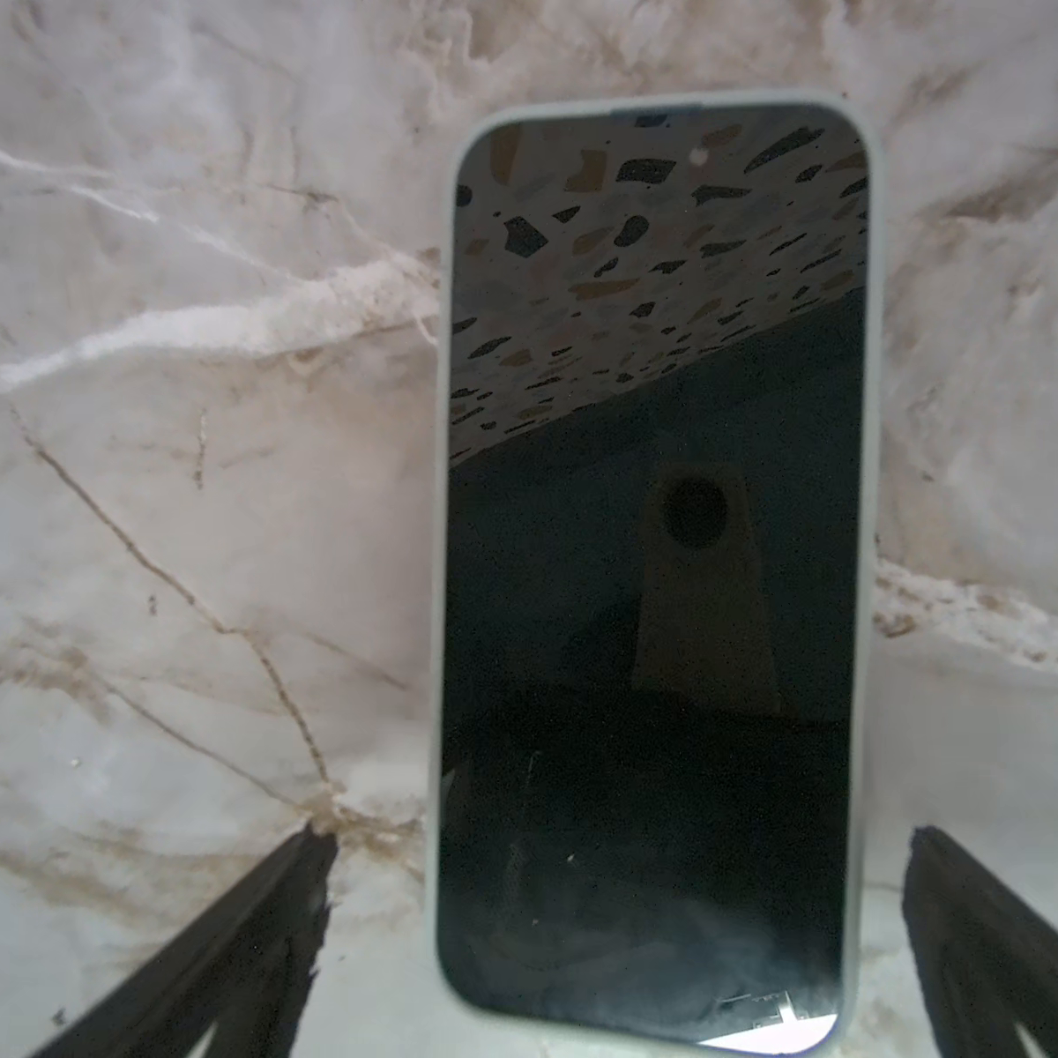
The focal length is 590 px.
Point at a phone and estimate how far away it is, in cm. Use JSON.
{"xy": [657, 446], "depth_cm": 10.3}
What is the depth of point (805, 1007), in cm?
9.8
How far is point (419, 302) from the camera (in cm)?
11.6
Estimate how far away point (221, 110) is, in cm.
12.2
